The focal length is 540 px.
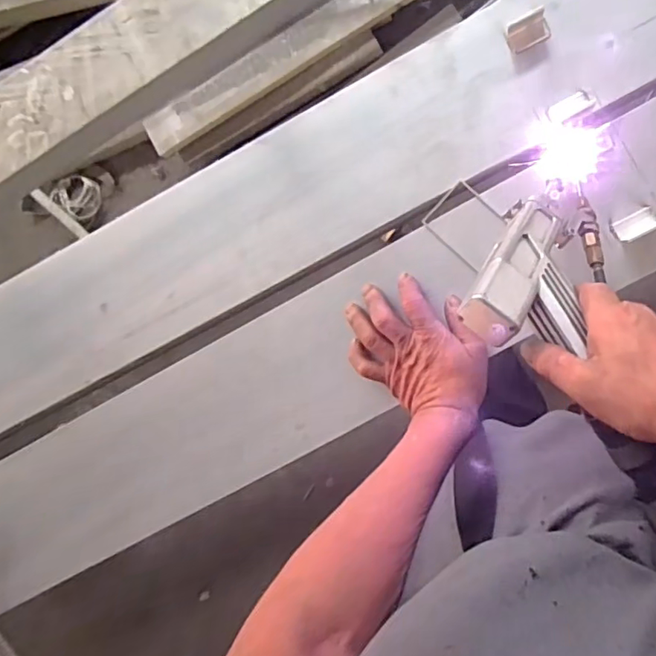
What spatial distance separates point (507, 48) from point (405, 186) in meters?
0.176

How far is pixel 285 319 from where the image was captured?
0.600 metres

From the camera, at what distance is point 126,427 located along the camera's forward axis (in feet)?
2.244

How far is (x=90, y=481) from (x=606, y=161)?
662mm

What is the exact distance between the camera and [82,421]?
691 millimetres

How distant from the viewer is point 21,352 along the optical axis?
2.313 ft

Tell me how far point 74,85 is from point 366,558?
678 mm

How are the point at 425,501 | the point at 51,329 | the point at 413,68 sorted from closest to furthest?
the point at 425,501 → the point at 413,68 → the point at 51,329

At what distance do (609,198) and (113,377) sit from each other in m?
0.562

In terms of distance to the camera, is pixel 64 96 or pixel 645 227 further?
pixel 64 96

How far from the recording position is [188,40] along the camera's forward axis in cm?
69.2

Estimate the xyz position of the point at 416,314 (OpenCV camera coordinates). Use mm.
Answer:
(90, -17, 528)

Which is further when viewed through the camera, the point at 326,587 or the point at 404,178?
the point at 404,178

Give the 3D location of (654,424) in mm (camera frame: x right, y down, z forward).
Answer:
(194, 56, 304)

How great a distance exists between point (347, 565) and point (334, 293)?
0.262 metres

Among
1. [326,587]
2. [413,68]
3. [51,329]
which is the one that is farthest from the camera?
[51,329]

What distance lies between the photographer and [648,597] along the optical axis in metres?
0.303

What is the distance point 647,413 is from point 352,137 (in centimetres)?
38.1

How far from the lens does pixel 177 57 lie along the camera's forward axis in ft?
2.287

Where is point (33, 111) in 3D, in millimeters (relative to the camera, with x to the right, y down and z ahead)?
(-376, -294, 759)

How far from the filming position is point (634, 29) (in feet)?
1.446

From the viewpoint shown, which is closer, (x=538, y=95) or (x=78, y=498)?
(x=538, y=95)

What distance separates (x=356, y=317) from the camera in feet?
1.825
